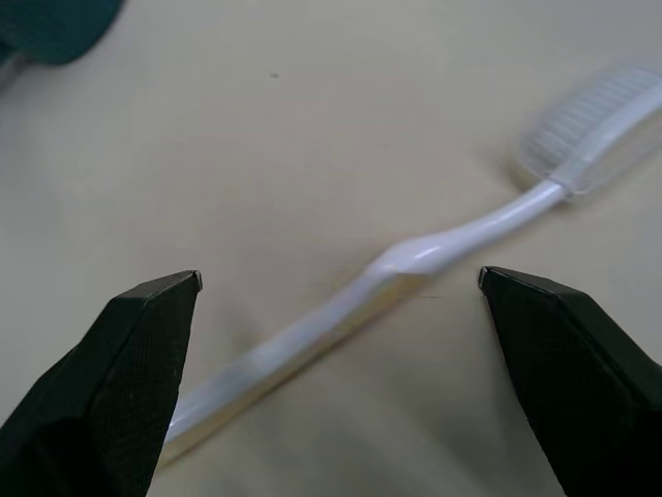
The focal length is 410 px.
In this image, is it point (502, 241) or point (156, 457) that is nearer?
point (156, 457)

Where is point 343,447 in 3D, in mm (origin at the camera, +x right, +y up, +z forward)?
(5, -50, 101)

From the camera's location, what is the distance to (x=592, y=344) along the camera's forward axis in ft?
0.208

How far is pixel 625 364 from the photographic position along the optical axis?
0.196 ft

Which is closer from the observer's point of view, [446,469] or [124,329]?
[124,329]

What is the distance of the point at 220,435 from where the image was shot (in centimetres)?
11.1

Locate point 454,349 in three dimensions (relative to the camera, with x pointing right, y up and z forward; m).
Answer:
(0.031, -0.024, 0.097)

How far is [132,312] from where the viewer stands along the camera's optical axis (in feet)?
0.224

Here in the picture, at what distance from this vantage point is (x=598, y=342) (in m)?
0.063

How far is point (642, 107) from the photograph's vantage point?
3.67 inches

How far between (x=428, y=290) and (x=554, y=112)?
0.057 metres

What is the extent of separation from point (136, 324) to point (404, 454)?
6.8cm

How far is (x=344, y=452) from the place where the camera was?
101 millimetres

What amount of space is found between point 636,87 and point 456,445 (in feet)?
0.311

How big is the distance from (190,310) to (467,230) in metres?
0.070

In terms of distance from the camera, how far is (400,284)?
10.2 centimetres

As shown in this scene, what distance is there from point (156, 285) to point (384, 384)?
59mm

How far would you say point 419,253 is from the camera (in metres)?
0.101

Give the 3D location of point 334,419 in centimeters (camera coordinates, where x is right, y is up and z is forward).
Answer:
(0.2, -4.4, 10.3)

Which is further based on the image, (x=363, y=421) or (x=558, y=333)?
(x=363, y=421)

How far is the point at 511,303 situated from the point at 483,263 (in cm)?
1.9
